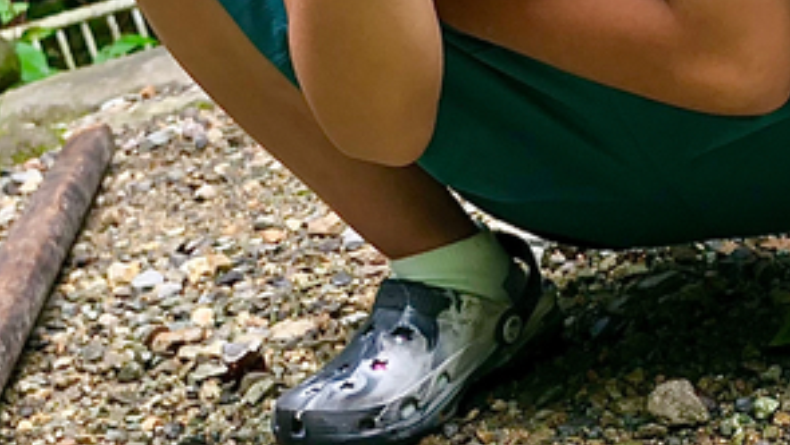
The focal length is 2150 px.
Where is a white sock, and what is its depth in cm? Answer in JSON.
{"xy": [461, 266], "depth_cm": 126.9}
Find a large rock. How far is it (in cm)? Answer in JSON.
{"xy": [38, 116], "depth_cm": 220.8}
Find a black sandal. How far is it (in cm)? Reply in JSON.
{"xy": [411, 365], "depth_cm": 123.7}
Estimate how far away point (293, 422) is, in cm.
123.0
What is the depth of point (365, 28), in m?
0.983
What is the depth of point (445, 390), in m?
1.253
